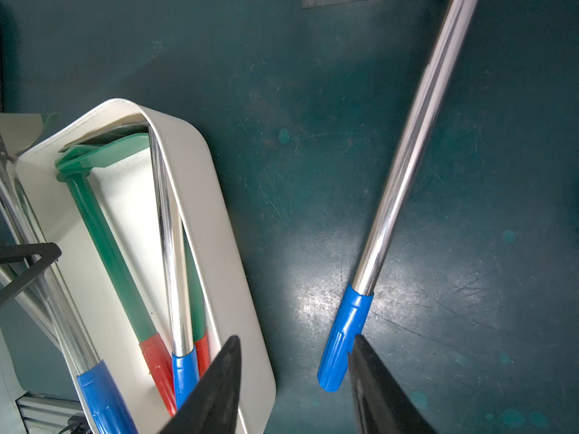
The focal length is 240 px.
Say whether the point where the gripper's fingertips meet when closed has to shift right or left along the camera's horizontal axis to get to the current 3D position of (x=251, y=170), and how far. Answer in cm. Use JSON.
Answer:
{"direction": "left", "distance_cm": 4.1}

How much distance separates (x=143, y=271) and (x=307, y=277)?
24.3cm

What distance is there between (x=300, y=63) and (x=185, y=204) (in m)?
0.16

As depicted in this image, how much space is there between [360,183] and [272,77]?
0.13 meters

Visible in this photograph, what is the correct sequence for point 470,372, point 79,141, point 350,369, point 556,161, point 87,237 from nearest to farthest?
point 350,369 → point 556,161 → point 470,372 → point 79,141 → point 87,237

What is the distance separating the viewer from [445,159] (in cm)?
20.4

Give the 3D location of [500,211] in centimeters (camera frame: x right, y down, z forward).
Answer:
(16.9, -0.5, 19.7)

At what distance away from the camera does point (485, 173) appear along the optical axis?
7.70 inches

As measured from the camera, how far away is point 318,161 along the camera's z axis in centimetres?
24.0

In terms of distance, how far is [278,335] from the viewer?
0.29 meters

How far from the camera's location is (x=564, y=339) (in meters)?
0.20

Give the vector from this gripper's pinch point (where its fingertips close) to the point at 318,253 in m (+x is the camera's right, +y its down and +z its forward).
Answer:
(0.031, -0.014, 0.160)

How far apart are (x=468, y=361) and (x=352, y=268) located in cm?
12.6

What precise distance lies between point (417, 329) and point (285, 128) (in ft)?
0.73

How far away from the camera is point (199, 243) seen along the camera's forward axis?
218 mm

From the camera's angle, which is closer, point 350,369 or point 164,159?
point 350,369

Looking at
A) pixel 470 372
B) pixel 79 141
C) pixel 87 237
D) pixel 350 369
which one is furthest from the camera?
pixel 87 237

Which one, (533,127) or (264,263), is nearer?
(533,127)

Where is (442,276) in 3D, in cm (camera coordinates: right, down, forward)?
(13.6, 4.9, 21.9)

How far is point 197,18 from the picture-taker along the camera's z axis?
0.26 meters

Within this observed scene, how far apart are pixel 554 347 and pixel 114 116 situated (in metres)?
0.43

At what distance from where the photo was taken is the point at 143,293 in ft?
1.16

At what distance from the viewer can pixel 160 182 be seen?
238mm

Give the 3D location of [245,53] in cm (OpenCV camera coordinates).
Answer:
(-4.5, -15.6, 24.7)

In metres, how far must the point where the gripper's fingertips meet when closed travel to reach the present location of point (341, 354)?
0.18

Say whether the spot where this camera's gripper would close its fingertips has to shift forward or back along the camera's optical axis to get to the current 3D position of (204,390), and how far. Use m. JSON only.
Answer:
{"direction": "back", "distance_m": 0.028}

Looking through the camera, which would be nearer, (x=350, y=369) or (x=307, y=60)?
(x=350, y=369)
